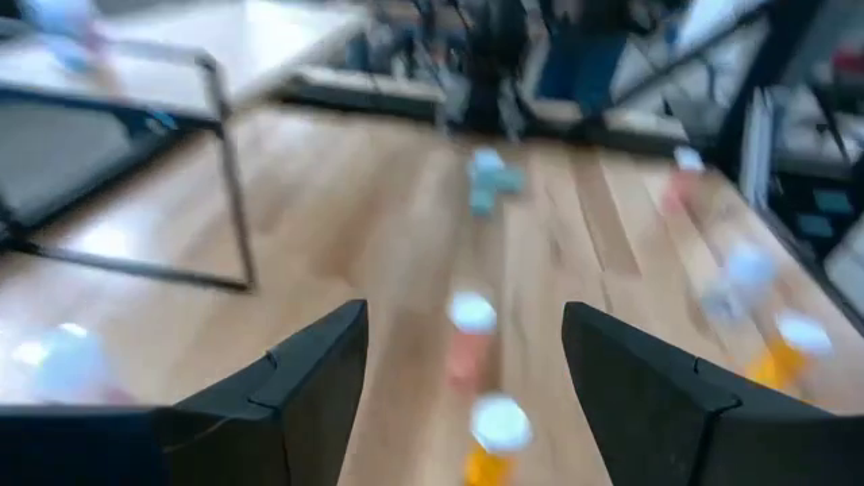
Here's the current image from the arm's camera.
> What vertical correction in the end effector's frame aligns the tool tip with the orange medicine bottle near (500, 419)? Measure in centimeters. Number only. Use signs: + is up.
-9.7
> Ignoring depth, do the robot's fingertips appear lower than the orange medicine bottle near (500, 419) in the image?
no
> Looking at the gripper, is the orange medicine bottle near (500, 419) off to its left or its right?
right
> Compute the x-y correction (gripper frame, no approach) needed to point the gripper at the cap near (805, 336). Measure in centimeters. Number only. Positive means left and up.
-24.3, -10.3
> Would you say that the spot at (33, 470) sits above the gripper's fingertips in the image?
no
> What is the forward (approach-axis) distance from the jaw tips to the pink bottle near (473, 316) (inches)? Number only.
5.6
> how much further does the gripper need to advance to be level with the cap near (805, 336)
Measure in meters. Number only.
0.162
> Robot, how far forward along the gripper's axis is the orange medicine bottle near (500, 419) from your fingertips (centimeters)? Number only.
7.6
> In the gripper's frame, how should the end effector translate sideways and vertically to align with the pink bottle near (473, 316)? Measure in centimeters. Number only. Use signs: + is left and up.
-1.3, -7.6
